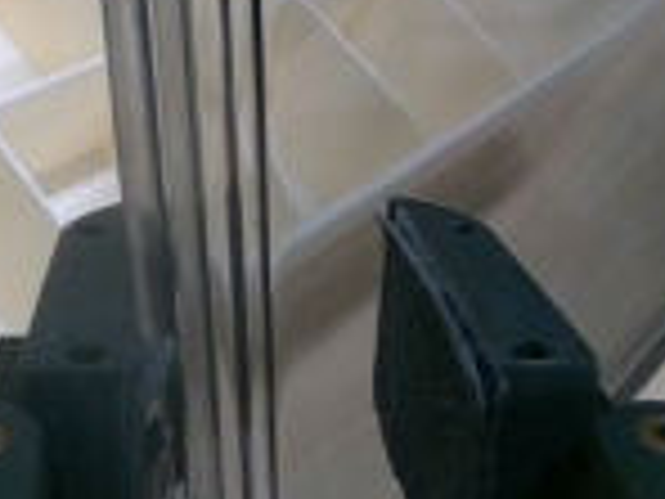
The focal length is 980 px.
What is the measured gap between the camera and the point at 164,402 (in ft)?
0.278

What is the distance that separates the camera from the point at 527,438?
78 mm

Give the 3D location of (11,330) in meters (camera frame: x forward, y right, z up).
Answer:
(0.234, -0.080, -0.020)

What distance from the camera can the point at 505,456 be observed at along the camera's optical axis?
79 millimetres

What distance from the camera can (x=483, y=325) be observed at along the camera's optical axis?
0.084 meters

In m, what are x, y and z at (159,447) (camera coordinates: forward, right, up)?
(0.085, -0.015, -0.017)

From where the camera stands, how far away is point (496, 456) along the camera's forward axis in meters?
0.079

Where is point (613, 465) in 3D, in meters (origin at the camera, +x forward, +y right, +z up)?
(0.072, 0.019, -0.015)

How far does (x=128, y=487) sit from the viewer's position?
0.246ft

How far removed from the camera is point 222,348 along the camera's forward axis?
3.36 inches

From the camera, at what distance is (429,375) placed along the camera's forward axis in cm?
9.1

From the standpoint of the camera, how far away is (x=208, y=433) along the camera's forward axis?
8.8 cm

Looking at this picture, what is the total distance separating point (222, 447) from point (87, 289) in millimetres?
19
